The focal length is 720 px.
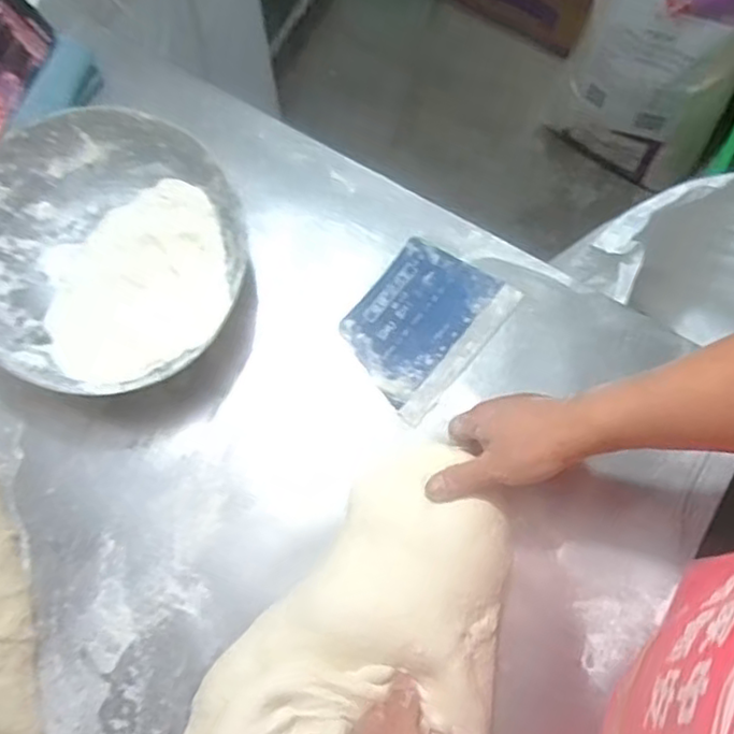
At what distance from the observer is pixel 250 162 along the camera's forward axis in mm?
754

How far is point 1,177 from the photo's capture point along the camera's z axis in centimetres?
66.4

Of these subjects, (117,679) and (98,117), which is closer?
(117,679)

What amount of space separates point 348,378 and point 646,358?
0.942 feet

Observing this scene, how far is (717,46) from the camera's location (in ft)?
4.16

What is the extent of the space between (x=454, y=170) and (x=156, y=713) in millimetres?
1314

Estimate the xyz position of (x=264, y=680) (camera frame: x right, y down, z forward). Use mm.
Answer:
(-80, 245, 536)

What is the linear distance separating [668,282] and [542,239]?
22.88 inches

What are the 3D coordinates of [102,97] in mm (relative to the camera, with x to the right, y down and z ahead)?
(-273, -275, 779)

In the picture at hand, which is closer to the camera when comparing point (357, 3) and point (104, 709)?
point (104, 709)

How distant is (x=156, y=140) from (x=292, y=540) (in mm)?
385

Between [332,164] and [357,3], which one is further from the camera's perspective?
[357,3]

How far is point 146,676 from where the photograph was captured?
600mm

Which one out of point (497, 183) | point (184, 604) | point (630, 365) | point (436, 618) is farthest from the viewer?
point (497, 183)

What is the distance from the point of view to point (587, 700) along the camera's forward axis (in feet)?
1.98

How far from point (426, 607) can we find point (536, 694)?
0.480 feet

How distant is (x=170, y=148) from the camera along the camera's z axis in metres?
0.69

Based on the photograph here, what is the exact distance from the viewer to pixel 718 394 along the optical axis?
46.7 centimetres

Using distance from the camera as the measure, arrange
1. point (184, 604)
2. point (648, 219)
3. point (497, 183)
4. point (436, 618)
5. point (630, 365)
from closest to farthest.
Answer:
point (436, 618) → point (184, 604) → point (630, 365) → point (648, 219) → point (497, 183)

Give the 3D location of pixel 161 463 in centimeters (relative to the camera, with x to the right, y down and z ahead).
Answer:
(-18.8, 9.0, 65.1)

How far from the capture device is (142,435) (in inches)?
26.01

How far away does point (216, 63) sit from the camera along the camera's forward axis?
1.06m

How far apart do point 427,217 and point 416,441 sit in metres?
0.23
